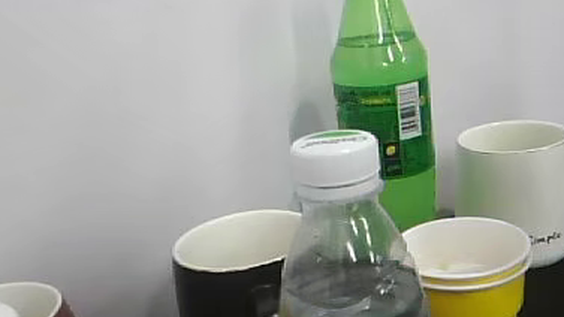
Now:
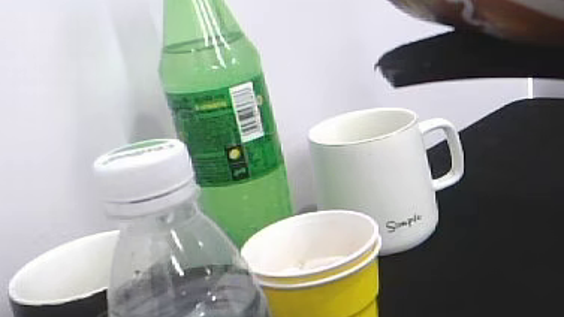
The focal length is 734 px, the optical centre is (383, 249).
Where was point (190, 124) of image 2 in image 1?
[354, 117]
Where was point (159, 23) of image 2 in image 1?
[336, 16]
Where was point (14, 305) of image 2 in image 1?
[175, 267]
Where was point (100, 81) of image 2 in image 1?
[273, 66]
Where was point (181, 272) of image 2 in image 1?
[354, 261]
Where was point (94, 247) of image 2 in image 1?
[251, 223]
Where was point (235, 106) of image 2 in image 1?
[399, 104]
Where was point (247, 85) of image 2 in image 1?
[413, 85]
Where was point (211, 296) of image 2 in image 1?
[380, 290]
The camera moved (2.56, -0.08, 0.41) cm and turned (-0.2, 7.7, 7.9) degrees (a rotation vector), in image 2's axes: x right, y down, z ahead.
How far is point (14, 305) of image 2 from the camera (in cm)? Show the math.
In image 1: (175, 267)
Lens distortion: small
Corrected for the turn = (175, 267) rotated by (0.2, -7.7, -7.9) degrees = (68, 302)
Shift in x = 68 - 14 = 54 px
Pixels from centre = 68 - 383 = -315 px
Depth = (focal length * move right - pixels from centre * move ahead) / shift = (734 * 2.56 - (-315) * 0.41) / 54 = (1879.04 - (-129.15)) / 54 = 2008.19 / 54 = 37.2 cm
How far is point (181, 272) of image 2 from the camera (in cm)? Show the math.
In image 1: (354, 261)
Lens distortion: small
Corrected for the turn = (354, 261) rotated by (0.2, -7.7, -7.9) degrees = (256, 269)
Shift in x = 256 - 181 = 75 px
Pixels from centre = 256 - 383 = -127 px
Depth = (focal length * move right - pixels from centre * move ahead) / shift = (734 * 2.56 - (-127) * 0.41) / 75 = (1879.04 - (-52.07)) / 75 = 1931.11 / 75 = 25.7 cm
